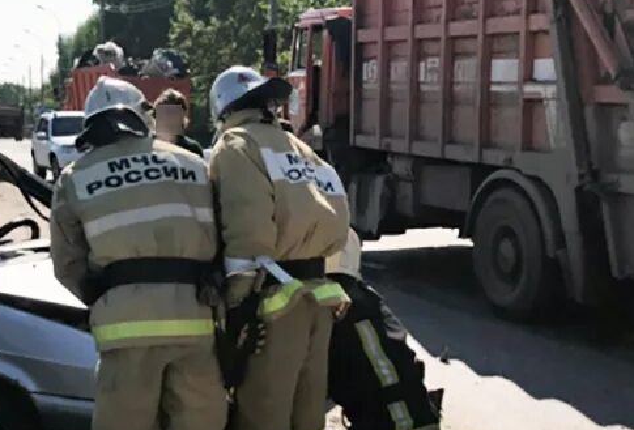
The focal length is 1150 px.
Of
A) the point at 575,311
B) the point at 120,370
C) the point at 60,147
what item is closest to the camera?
the point at 120,370

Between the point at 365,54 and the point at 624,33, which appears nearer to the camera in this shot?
the point at 624,33

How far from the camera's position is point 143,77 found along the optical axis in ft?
79.3

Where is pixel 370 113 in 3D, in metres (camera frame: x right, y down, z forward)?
(0.49, -0.93, 10.46)

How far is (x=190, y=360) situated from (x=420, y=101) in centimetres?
610

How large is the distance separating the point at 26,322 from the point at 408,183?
20.1 feet

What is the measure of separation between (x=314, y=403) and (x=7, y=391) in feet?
3.69

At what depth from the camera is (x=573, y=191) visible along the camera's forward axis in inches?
299

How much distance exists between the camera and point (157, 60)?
24890 millimetres

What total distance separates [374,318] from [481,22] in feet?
15.3

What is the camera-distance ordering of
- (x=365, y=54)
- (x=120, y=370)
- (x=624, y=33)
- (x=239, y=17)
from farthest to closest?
(x=239, y=17) → (x=365, y=54) → (x=624, y=33) → (x=120, y=370)

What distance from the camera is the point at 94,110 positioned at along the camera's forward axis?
4105 millimetres

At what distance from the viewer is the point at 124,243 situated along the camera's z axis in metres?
3.79

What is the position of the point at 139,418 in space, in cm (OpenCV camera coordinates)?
(-58, 67, 379)

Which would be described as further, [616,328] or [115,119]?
[616,328]

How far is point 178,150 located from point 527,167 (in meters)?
4.51

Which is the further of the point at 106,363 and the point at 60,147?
the point at 60,147

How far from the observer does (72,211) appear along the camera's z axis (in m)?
3.90

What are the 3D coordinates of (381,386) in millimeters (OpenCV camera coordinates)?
(235, 629, 4228)

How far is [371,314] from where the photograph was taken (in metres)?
4.36

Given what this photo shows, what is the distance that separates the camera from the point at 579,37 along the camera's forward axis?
752 cm

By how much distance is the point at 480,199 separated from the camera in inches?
346

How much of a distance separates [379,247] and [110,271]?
27.1 feet
